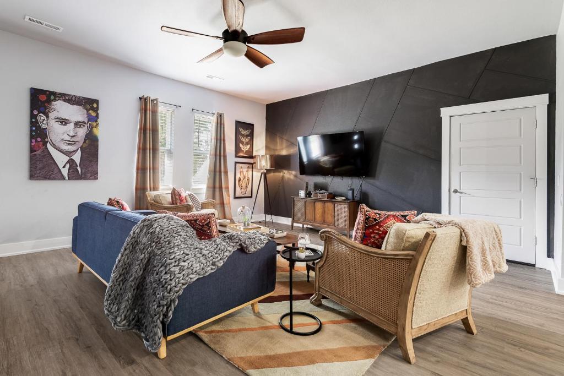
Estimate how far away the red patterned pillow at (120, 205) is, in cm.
272.1
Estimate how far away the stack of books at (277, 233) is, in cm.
297.1
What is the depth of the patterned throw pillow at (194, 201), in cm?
462.5
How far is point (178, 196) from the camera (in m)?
4.512
